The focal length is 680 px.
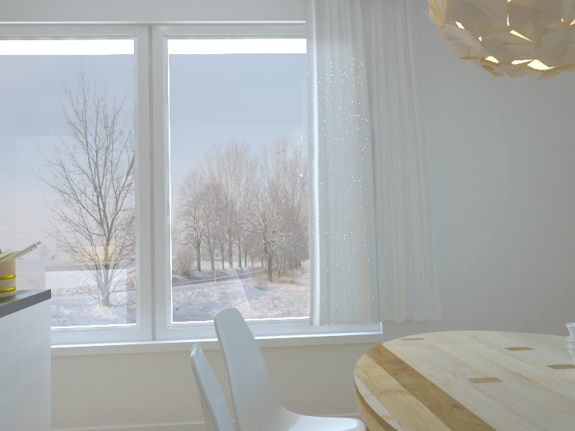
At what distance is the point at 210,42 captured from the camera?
4219mm

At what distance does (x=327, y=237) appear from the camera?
411 centimetres

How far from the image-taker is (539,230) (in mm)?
4278

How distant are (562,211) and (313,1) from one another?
2028mm

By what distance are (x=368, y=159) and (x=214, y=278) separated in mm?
1177

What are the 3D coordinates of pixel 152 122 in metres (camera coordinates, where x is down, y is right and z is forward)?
(-0.57, -0.84, 4.20)

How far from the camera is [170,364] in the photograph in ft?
13.3

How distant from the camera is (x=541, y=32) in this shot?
5.67 feet

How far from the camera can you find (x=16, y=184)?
4100 mm

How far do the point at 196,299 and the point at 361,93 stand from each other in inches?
63.0

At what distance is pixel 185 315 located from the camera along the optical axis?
13.7 ft

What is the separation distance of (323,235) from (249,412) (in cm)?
173

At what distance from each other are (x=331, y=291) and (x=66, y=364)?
159 cm

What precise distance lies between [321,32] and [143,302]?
1965mm

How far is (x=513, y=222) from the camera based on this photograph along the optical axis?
426 centimetres

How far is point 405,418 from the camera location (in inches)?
65.8

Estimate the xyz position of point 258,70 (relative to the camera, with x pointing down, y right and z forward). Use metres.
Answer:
(-0.91, -0.18, 4.24)

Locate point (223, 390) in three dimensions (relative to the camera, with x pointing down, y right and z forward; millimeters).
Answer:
(1020, -376, 4092)
